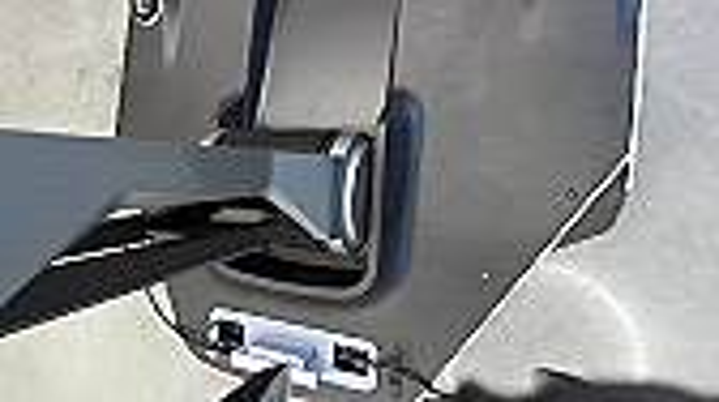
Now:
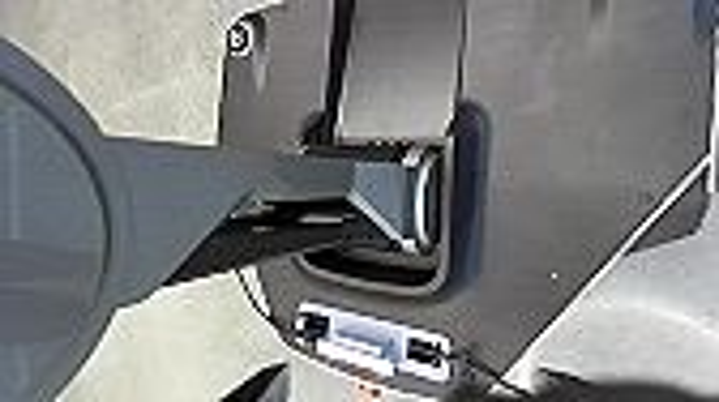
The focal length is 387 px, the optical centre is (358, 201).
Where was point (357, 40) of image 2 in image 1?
[284, 13]
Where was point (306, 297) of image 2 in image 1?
[218, 303]
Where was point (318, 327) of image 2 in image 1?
[234, 336]
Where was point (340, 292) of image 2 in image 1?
[258, 298]
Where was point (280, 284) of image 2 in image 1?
[188, 289]
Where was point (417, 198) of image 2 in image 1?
[344, 194]
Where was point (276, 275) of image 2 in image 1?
[184, 280]
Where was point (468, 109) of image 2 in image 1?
[400, 96]
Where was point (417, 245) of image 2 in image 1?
[344, 244]
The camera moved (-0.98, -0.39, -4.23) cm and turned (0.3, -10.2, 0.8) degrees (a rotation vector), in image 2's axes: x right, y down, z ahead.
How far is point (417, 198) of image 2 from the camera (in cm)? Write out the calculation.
Same point in image 1: (344, 194)
Lens distortion: small
Corrected for the turn = (344, 194) rotated by (-0.3, 10.2, -0.8) degrees = (413, 196)
Shift in x = 413 - 417 = -4 px, too small to triangulate
Depth by eye ≈ 38.0 cm
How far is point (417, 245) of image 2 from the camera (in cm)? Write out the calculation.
Same point in image 1: (344, 244)
Lens distortion: small
Corrected for the turn = (344, 244) rotated by (-0.3, 10.2, -0.8) degrees = (414, 246)
Shift in x = 414 - 417 = -3 px, too small to triangulate
Depth by eye ≈ 39.0 cm
